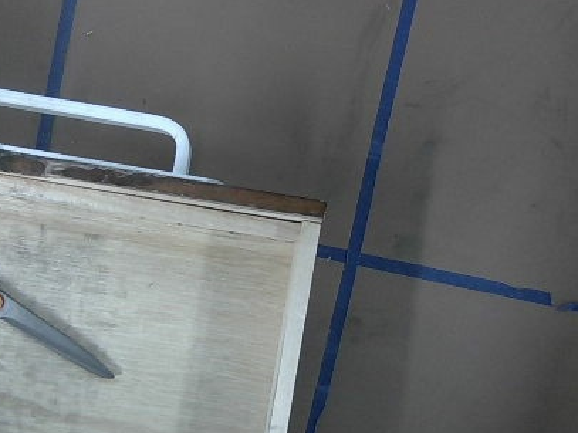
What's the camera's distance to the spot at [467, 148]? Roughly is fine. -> 49 cm
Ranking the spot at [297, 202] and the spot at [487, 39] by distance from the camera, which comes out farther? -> the spot at [487, 39]
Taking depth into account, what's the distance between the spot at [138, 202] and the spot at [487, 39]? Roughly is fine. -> 29 cm
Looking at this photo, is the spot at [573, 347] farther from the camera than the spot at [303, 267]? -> yes
